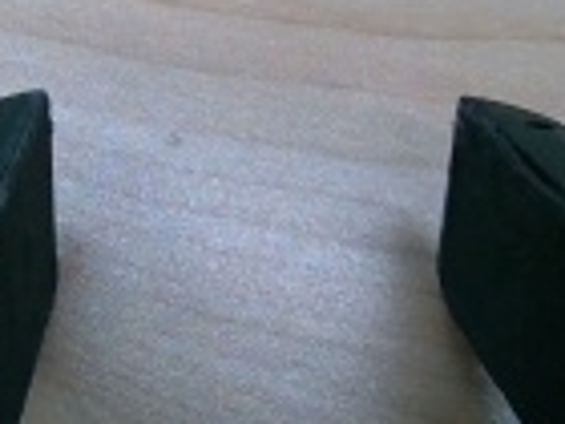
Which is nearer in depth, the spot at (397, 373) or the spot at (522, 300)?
Should be the spot at (522, 300).
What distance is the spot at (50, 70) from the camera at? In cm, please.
Its depth is about 11.9 centimetres.
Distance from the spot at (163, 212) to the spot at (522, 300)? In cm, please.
It comes to 4.8 centimetres.
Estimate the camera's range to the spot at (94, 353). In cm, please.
It's roughly 10.3 centimetres from the lens.
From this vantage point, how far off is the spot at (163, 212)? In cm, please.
Around 11.2 centimetres.
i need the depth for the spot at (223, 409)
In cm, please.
Roughly 10.2 centimetres.
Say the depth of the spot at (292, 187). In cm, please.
About 11.5 centimetres from the camera.
